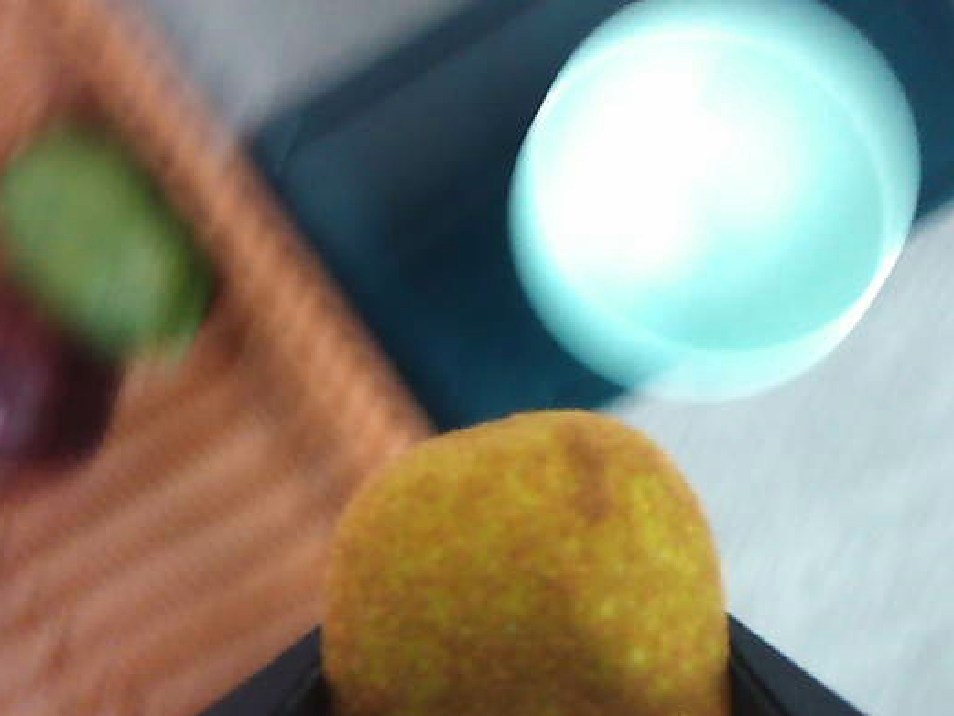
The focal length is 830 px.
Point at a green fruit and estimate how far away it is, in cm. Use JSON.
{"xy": [522, 605], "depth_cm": 8.9}
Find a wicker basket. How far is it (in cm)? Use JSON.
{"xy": [116, 594], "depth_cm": 32.1}
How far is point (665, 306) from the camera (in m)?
0.301
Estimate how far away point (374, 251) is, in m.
0.319
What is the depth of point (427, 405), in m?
0.322
